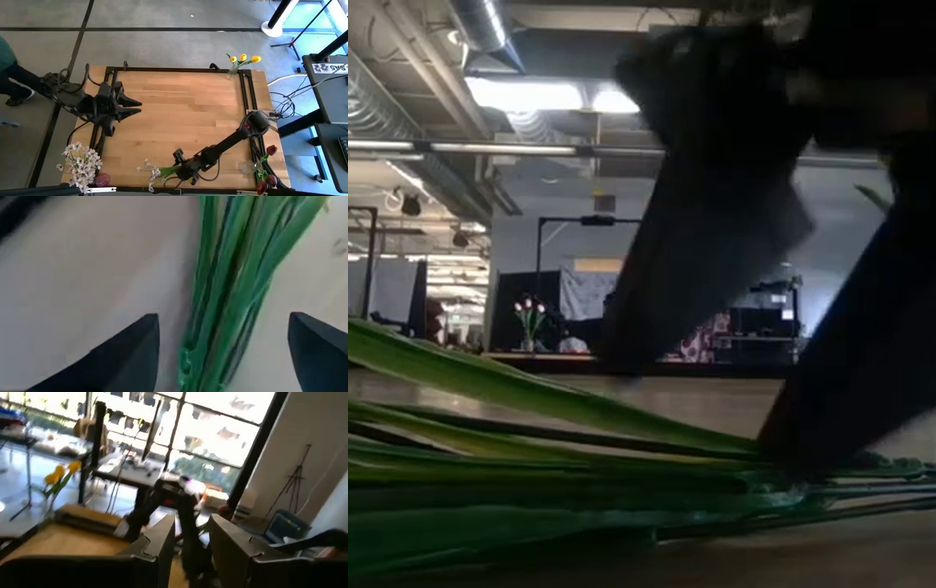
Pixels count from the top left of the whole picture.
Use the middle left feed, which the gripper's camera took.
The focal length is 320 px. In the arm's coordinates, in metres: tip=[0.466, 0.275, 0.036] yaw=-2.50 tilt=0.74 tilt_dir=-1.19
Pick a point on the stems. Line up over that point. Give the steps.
Stems: pixel (220, 315)
Where the gripper would land: (202, 340)
Offset right in the image ≈ 0.008 m
Offset up in the image ≈ 0.011 m
Image right, in the arm's axes = (cos(yaw), sin(yaw)) = (cos(-2.50), sin(-2.50)) = (-0.801, -0.598)
Image up, in the arm's axes = (-sin(yaw), cos(yaw)) = (0.598, -0.801)
Move = offset right · image right + offset up · image up = 0.008 · (-0.801, -0.598) + 0.011 · (0.598, -0.801) = (0.000, -0.014) m
New position = tip + move = (0.466, 0.275) + (0.000, -0.014) = (0.466, 0.261) m
Distance to move = √(0.000² + (-0.014)²) = 0.014 m
Already lined up (within 0.02 m)? 0.014 < 0.02, so yes
